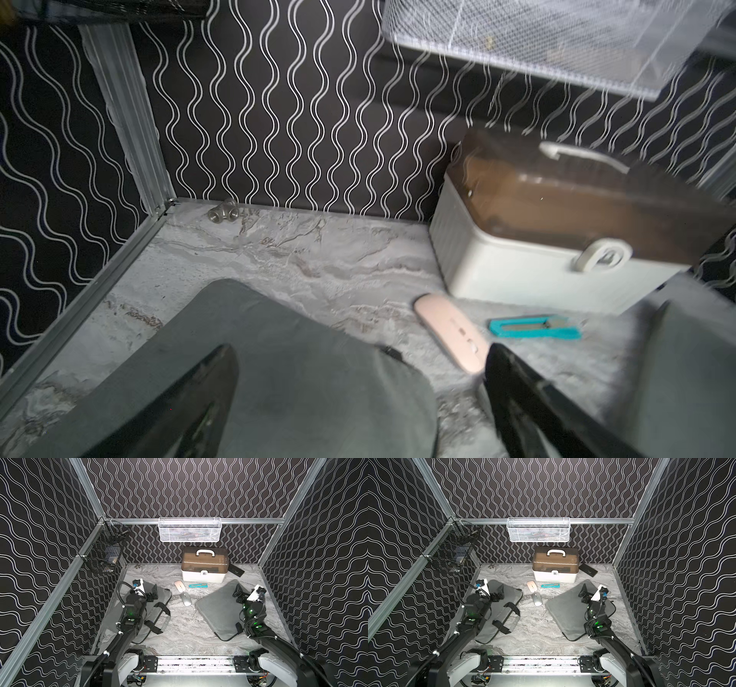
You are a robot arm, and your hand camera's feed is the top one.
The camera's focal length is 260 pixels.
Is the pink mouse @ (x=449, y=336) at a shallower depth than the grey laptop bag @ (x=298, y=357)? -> Nope.
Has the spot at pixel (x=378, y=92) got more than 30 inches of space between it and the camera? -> Nope.
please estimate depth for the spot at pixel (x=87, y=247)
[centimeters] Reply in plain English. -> The spot at pixel (x=87, y=247) has a depth from the camera of 34.2 centimeters.
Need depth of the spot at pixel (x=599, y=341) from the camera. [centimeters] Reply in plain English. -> The depth of the spot at pixel (x=599, y=341) is 40.2 centimeters.
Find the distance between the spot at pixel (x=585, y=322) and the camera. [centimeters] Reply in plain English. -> The spot at pixel (x=585, y=322) has a depth from the camera of 43.0 centimeters.
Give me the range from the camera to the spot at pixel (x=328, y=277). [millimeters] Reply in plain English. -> The spot at pixel (x=328, y=277) sits 411 millimeters from the camera.
